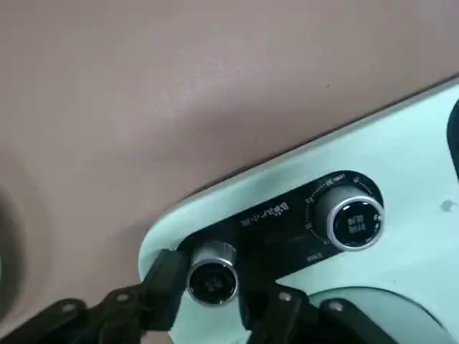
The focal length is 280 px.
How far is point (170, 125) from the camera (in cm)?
20.5
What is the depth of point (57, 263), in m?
0.227
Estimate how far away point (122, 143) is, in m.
0.208
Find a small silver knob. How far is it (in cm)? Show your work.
Pixel: (349, 216)
Edges: (349, 185), (349, 250)
Span in the image = 250 − 185 = 65 px
Actual span ≈ 3.6 cm
Distance = focal length × actual span / span in the image = 280 × 3.6 / 65 = 15.5 cm
